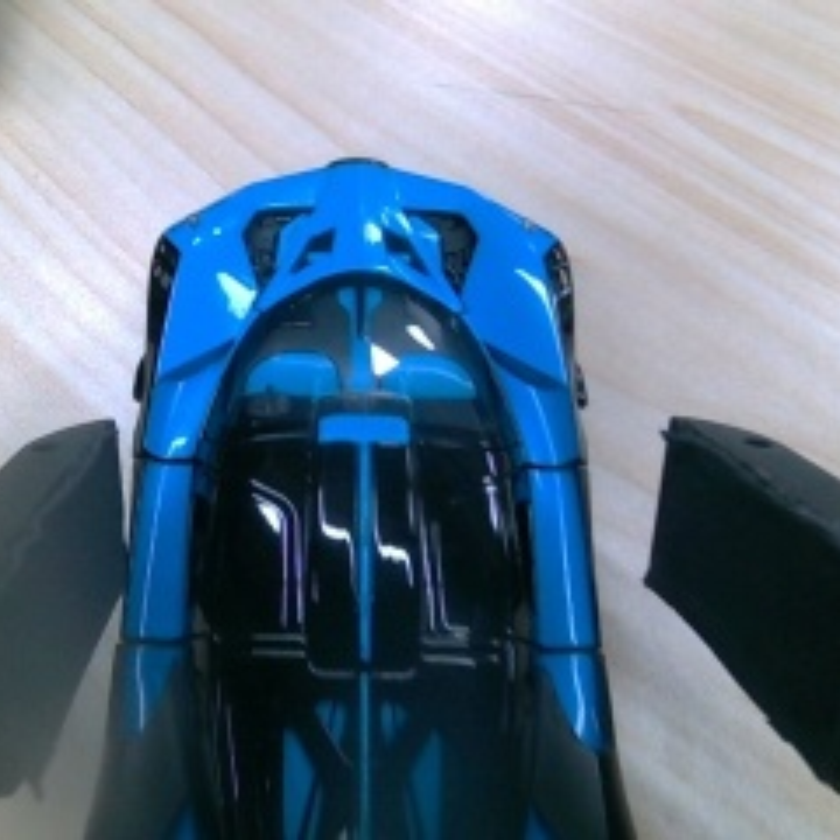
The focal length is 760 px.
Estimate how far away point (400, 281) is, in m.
0.095
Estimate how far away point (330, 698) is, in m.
0.077
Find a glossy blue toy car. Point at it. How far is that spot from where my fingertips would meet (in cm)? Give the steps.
Where the fingertips would meet: at (384, 463), depth ≈ 11.2 cm
Glossy blue toy car: at (365, 687), depth ≈ 7.7 cm
Ahead = object depth - fingertip depth = 7.7 - 11.2 = -3.5 cm
Right of the fingertips ≈ -0.5 cm
Down from the fingertips ≈ 2.1 cm
Distance = sqrt(ahead^2 + right^2 + down^2) = sqrt((-3.5)^2 + (-0.5)^2 + 2.1^2) = 4.1 cm
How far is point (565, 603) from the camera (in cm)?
8.2
